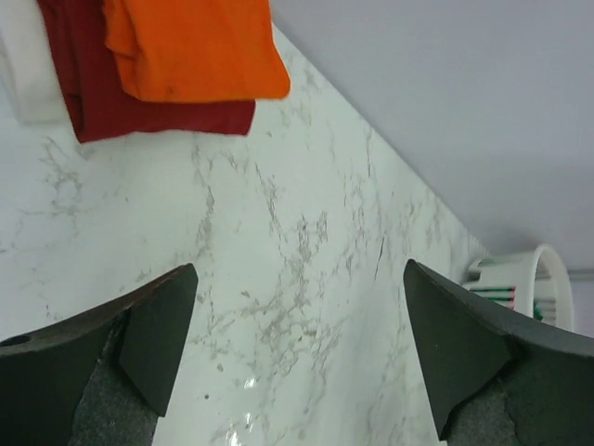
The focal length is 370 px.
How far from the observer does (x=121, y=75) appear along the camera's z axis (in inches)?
11.42

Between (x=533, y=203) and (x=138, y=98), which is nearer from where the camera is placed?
(x=138, y=98)

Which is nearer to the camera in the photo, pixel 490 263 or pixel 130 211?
pixel 130 211

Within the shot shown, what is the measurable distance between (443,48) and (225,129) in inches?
13.59

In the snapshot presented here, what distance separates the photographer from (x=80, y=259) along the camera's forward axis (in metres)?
0.348

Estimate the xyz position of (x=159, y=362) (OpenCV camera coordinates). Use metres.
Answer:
(-0.044, 0.042, 0.110)

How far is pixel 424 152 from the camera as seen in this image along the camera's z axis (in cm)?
72.8

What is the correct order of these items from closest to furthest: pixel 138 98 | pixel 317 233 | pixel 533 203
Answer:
pixel 138 98 → pixel 317 233 → pixel 533 203

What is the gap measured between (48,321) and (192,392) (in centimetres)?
16.6

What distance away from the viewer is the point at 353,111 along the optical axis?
666mm

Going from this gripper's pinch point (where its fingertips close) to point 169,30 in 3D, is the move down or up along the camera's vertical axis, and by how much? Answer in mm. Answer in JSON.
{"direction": "up", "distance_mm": 174}

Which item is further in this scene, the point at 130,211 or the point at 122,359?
the point at 130,211

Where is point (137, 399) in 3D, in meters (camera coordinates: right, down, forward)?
(-0.044, 0.047, 0.097)

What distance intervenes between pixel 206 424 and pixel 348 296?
0.283 m

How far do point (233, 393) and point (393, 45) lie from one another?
529 millimetres

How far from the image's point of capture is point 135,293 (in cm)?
10.7

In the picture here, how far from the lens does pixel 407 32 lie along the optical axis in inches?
20.22

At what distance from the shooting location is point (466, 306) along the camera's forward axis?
0.315ft

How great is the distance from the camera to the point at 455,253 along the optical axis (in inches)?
33.91

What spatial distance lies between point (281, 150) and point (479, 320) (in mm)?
478

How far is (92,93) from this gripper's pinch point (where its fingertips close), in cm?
24.5

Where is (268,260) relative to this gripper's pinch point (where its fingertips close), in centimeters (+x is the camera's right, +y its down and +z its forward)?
(-4.4, 3.0, 34.8)

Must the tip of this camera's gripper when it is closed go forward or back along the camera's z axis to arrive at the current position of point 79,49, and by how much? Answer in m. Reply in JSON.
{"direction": "forward", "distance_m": 0.124}

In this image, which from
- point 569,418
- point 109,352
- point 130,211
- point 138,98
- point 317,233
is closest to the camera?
point 569,418

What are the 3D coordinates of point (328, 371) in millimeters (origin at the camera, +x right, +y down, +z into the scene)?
(39, 219, 543)

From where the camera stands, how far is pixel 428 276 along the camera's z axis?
4.86 inches

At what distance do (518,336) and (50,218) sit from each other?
0.384 metres
